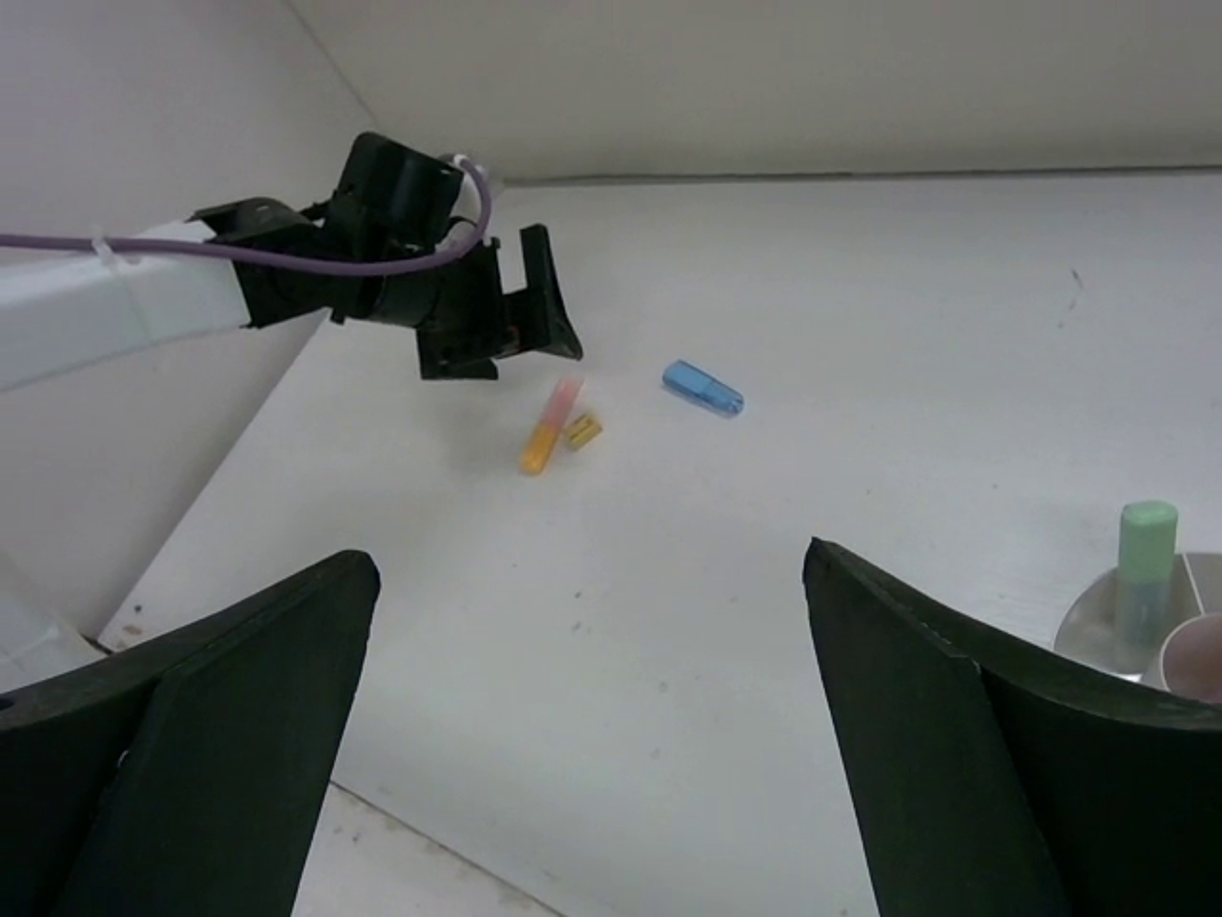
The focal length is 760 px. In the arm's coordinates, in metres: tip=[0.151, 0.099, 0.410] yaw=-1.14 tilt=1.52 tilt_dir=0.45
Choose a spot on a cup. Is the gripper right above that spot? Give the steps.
Cup: at (1186, 667)
Where the gripper would land: (849, 870)
Offset right in the image ≈ 0.179 m
Offset up in the image ≈ 0.057 m
Image right, in the arm's axes = (cos(yaw), sin(yaw)) = (cos(-1.14), sin(-1.14)) = (0.418, -0.909)
Image up, in the arm's axes = (-sin(yaw), cos(yaw)) = (0.909, 0.418)
Move = offset right × image right + offset up × image up = 0.179 × (0.418, -0.909) + 0.057 × (0.909, 0.418) = (0.127, -0.139) m
Target = tip + move = (0.151, 0.099) + (0.127, -0.139) = (0.278, -0.040) m
Length of the move = √(0.127² + (-0.139)²) = 0.188 m
Lined up (within 0.02 m)? 0.188 ≥ 0.02, so no
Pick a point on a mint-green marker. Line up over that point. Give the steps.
Mint-green marker: at (1148, 524)
Where the gripper would land: (849, 870)
Offset right in the image ≈ 0.180 m
Offset up in the image ≈ 0.114 m
Image right, in the arm's axes = (cos(yaw), sin(yaw)) = (cos(-1.14), sin(-1.14)) = (0.418, -0.909)
Image up, in the arm's axes = (-sin(yaw), cos(yaw)) = (0.909, 0.418)
Move = offset right × image right + offset up × image up = 0.180 × (0.418, -0.909) + 0.114 × (0.909, 0.418) = (0.179, -0.116) m
Target = tip + move = (0.151, 0.099) + (0.179, -0.116) = (0.330, -0.017) m
Length of the move = √(0.179² + (-0.116)²) = 0.213 m
Lined up before moving (within 0.02 m)? 0.213 ≥ 0.02, so no
